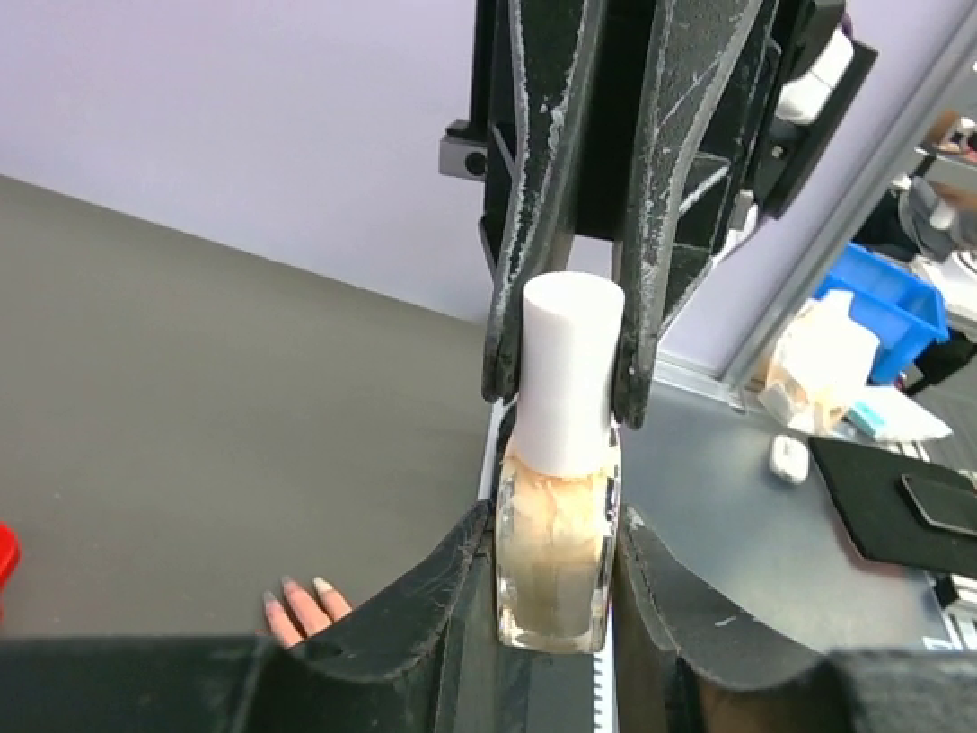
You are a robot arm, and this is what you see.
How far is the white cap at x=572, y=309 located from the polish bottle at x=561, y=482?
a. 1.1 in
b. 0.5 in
a
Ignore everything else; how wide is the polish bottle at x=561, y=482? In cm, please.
1.9 cm.
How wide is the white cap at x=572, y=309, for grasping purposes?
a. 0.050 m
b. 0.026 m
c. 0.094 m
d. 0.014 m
d
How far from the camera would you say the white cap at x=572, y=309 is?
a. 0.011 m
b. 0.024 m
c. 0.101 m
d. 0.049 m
c
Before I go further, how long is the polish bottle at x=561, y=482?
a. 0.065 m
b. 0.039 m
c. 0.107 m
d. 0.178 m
a
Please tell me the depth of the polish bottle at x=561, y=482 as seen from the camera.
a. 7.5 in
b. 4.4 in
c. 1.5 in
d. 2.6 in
b
